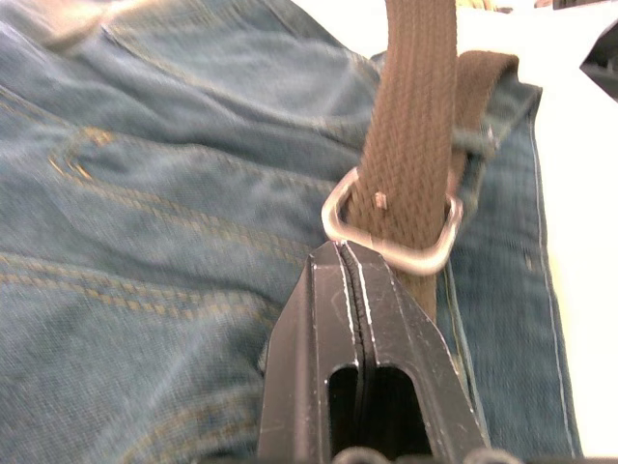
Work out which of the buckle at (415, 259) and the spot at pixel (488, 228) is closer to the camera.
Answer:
The buckle at (415, 259)
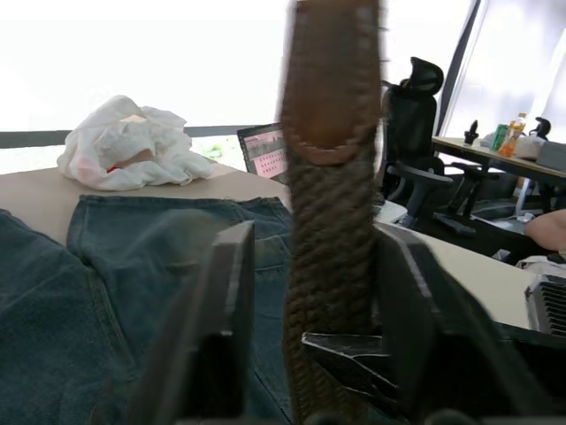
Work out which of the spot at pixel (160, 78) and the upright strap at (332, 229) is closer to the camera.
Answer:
The upright strap at (332, 229)
